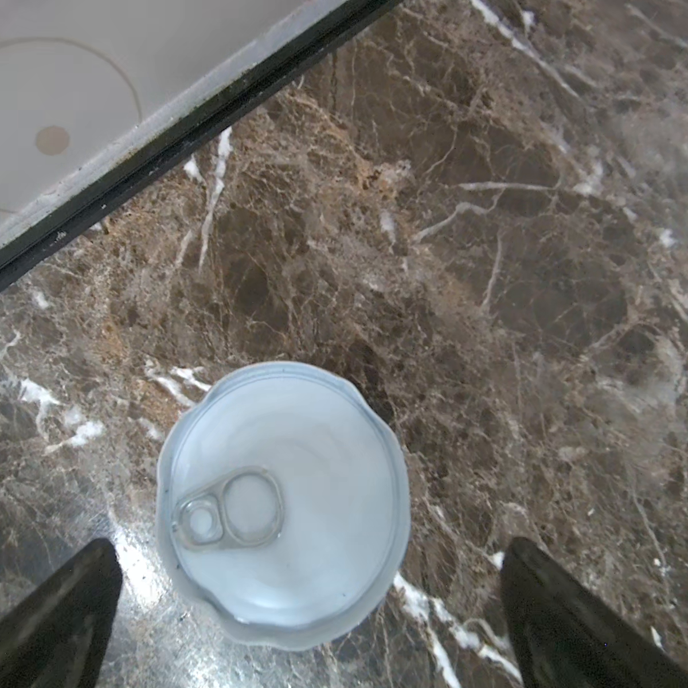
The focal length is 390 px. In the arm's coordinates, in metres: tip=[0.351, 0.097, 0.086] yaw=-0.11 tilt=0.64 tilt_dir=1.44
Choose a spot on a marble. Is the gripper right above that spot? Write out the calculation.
Marble: pixel (531, 216)
Where the gripper would land: (302, 543)
Offset right in the image ≈ 0.112 m
Offset up in the image ≈ 0.122 m
Image right, in the arm's axes = (cos(yaw), sin(yaw)) = (cos(-0.11), sin(-0.11)) = (0.994, -0.110)
Image up, in the arm's axes = (-sin(yaw), cos(yaw)) = (0.110, 0.994)
Move = offset right × image right + offset up × image up = 0.112 × (0.994, -0.110) + 0.122 × (0.110, 0.994) = (0.125, 0.109) m
Target = tip + move = (0.351, 0.097) + (0.125, 0.109) = (0.476, 0.206) m
Length of the move = √(0.125² + 0.109²) = 0.166 m
Lined up (within 0.02 m)? 0.166 ≥ 0.02, so no
